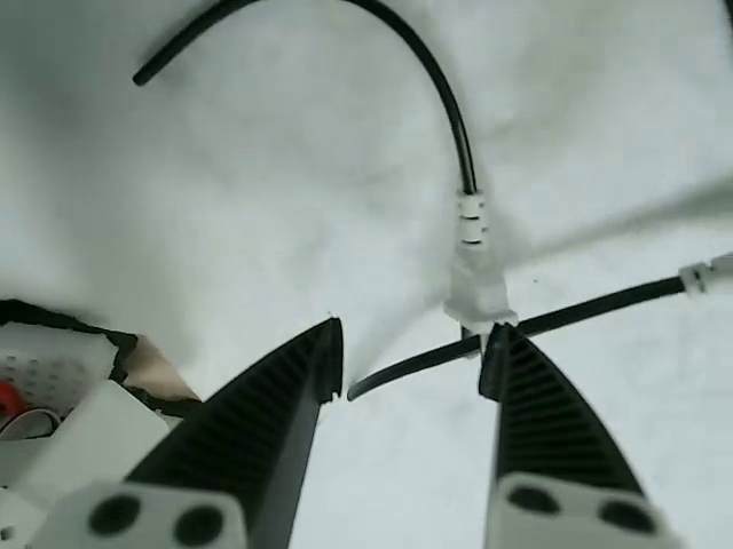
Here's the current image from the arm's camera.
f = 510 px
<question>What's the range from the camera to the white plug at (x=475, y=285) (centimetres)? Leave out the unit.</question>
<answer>15.6</answer>
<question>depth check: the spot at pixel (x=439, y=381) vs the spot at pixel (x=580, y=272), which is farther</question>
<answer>spot at pixel (x=439, y=381)</answer>
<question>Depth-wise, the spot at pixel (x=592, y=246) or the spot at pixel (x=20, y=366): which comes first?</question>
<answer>spot at pixel (x=592, y=246)</answer>
